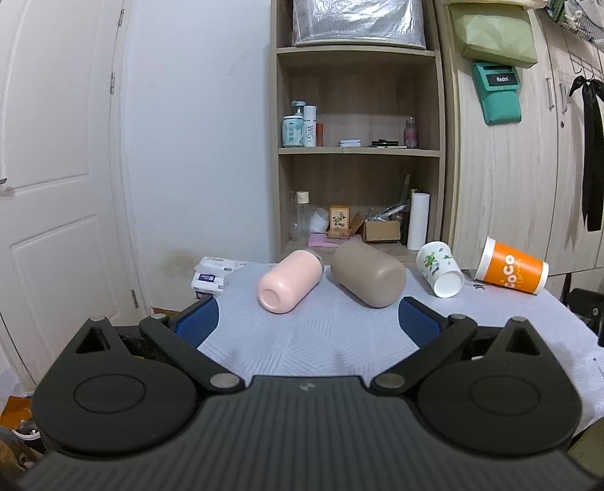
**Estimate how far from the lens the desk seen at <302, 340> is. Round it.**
0.32 meters

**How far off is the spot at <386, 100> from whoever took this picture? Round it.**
0.93 meters

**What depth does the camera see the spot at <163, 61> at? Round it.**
1.03 meters

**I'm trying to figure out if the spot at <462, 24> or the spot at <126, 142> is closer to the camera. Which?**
The spot at <462, 24>

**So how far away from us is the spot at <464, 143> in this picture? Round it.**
0.63 meters

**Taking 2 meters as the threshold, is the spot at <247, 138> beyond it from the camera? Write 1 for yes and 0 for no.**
0

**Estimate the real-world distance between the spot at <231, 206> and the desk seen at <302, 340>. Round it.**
0.97 meters

